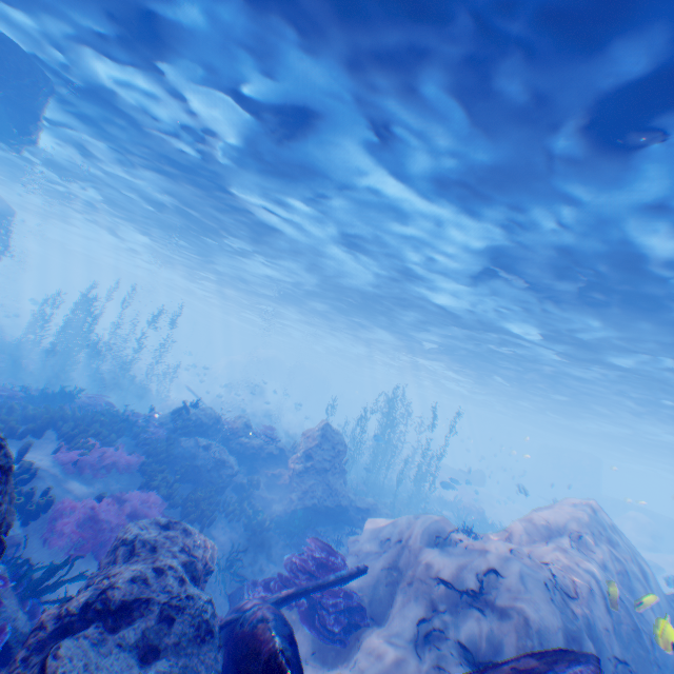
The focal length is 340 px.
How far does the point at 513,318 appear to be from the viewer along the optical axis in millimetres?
17125

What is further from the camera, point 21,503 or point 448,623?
point 21,503

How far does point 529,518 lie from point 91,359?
2885 cm

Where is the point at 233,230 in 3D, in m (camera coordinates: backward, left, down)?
(-19.36, 5.96, -6.14)

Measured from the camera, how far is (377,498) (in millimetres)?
22625

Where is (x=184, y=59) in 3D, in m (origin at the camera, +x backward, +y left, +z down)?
(-8.94, 4.04, -7.36)

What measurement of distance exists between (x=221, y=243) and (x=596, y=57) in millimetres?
20700

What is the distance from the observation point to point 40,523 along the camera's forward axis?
7.66m

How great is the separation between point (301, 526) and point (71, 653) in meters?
9.98

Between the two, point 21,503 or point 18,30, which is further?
point 18,30

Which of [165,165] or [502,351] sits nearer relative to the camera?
[165,165]

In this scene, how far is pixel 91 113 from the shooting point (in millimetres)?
13039

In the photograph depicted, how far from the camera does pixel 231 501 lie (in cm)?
1273

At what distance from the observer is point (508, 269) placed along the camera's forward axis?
13.0m

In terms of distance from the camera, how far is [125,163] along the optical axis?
1616cm

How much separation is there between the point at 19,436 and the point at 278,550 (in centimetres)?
890

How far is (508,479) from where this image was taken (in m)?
49.5

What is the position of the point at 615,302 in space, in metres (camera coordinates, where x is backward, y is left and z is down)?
(-12.52, -10.35, -1.27)

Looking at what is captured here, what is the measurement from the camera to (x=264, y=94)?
29.8 ft

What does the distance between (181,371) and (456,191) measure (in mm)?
47910

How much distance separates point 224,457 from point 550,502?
12.2 metres

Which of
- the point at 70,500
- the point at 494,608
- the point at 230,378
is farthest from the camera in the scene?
the point at 230,378

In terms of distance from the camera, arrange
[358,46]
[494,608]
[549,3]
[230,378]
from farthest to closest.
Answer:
[230,378]
[358,46]
[494,608]
[549,3]
